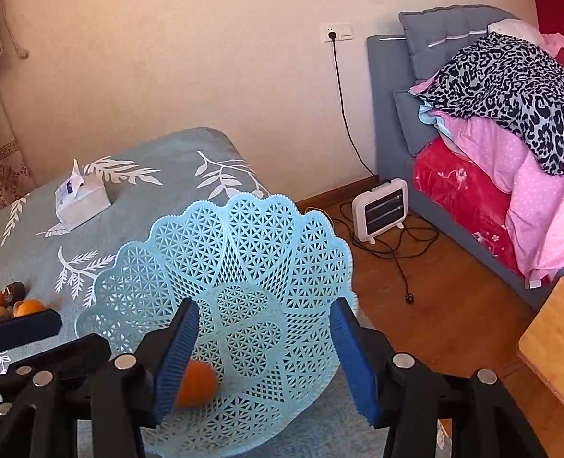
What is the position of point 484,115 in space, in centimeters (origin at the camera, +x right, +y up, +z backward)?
(76.7, 42.3, -85.9)

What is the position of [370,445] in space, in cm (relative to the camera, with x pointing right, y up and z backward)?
(5.3, -12.2, -12.9)

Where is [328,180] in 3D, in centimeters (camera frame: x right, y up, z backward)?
(25.4, 26.5, -157.4)

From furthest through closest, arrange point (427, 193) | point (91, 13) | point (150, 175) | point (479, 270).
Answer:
point (427, 193) → point (479, 270) → point (91, 13) → point (150, 175)

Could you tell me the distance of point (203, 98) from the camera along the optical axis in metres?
1.126

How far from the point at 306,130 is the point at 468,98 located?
2.584 feet

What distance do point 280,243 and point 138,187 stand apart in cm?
34.2

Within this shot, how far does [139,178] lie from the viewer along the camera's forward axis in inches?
19.49

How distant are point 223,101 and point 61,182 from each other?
2.680 ft

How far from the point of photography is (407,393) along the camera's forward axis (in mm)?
63

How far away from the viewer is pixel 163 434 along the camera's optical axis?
0.132m

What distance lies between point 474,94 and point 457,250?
70.2cm

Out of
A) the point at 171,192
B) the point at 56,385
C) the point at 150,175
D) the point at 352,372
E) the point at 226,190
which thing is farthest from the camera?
the point at 150,175

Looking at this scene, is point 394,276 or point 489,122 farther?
point 394,276

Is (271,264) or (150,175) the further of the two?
(150,175)

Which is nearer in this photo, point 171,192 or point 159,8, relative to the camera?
point 171,192

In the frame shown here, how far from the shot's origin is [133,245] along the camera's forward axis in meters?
0.246

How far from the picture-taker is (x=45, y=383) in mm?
55

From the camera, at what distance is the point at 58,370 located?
0.274 feet

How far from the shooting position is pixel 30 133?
867mm

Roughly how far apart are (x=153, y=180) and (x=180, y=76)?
80.6 cm

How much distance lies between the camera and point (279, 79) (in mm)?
1203

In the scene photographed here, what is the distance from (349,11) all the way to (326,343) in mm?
1512
